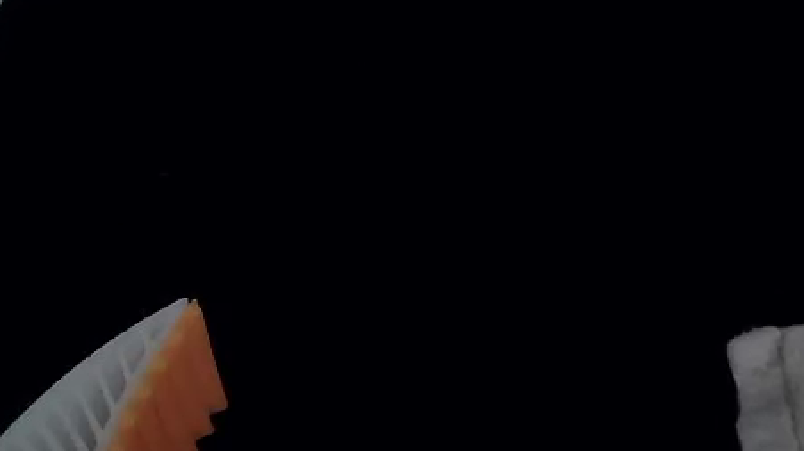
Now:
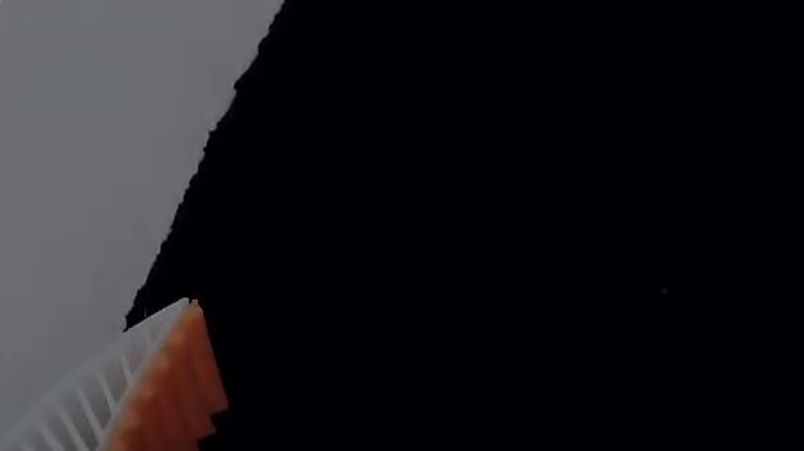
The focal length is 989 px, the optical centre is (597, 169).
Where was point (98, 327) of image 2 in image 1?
out of view
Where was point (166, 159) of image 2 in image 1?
out of view
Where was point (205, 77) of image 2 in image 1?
out of view
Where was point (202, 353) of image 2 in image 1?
on the gripper
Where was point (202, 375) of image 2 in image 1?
on the gripper
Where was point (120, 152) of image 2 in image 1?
out of view
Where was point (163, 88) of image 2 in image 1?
out of view
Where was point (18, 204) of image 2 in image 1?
out of view
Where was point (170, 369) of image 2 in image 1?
on the gripper
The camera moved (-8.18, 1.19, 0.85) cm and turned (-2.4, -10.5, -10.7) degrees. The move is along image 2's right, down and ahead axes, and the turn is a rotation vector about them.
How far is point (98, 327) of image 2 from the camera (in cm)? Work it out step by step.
Same point in image 1: out of view, so can't triangulate
Depth: about 23.9 cm
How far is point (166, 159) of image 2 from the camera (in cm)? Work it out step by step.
Same point in image 1: out of view, so can't triangulate
Depth: about 27.1 cm
